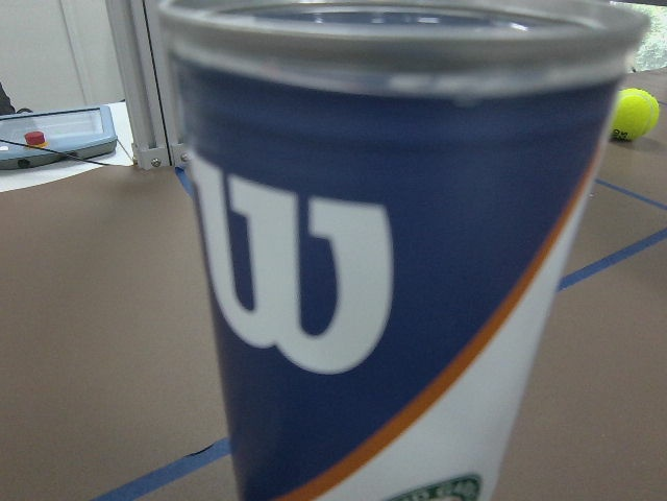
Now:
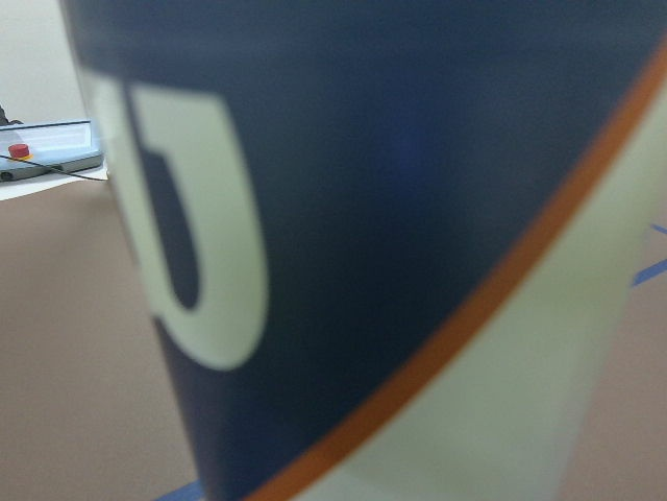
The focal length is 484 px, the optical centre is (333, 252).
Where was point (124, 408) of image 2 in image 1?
[178, 369]
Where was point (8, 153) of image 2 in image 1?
[24, 141]
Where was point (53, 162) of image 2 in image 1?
[69, 149]
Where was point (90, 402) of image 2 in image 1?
[147, 364]
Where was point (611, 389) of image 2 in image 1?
[611, 347]
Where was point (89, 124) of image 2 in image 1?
[98, 112]
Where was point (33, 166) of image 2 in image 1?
[50, 153]
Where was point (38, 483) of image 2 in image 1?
[111, 432]
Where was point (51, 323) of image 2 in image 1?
[100, 297]
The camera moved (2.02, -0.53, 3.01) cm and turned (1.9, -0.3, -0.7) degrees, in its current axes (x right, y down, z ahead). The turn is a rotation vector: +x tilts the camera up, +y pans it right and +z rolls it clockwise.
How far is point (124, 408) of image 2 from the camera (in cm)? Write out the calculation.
Match in image 1: (178, 369)
Lens distortion: small
Without the rotation = (178, 369) rotated by (-1.9, 0.3, 0.7) degrees = (178, 384)
Parallax in x = 178 - 124 = 54 px
Pixels from centre = 178 - 333 = -155 px
Depth = (focal length * move right - pixels from centre * move ahead) / parallax = (484 * 2.02 - (-155) * 3.01) / 54 = (977.68 - (-466.55)) / 54 = 1444.23 / 54 = 26.7 cm
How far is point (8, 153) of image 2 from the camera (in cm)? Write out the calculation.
Match in image 1: (24, 141)
Lens distortion: small
Without the rotation = (24, 141) rotated by (-1.9, 0.3, 0.7) degrees = (31, 154)
Parallax in x = 31 - 8 = 23 px
Pixels from centre = 31 - 333 = -302 px
Depth = (focal length * move right - pixels from centre * move ahead) / parallax = (484 * 2.02 - (-302) * 3.01) / 23 = (977.68 - (-909.02)) / 23 = 1886.7 / 23 = 82.0 cm
